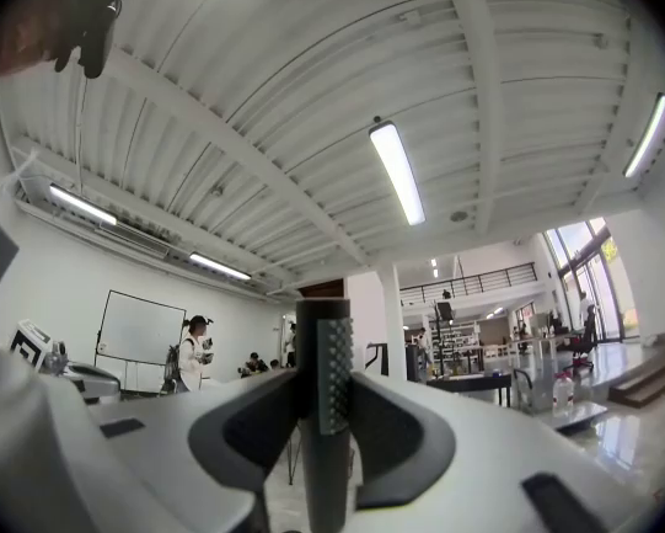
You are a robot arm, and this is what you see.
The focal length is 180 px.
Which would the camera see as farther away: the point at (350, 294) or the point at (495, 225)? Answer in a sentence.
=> Given the point at (350, 294) and the point at (495, 225), the farther one from the lens is the point at (350, 294).
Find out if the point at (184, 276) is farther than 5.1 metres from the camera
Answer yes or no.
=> No.
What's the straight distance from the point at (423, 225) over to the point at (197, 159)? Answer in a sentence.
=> The distance separating the point at (423, 225) and the point at (197, 159) is roughly 2.93 metres.
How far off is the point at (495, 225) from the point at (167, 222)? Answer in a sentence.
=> Measured in 3D, the distance from the point at (167, 222) to the point at (495, 225) is 4.88 metres.
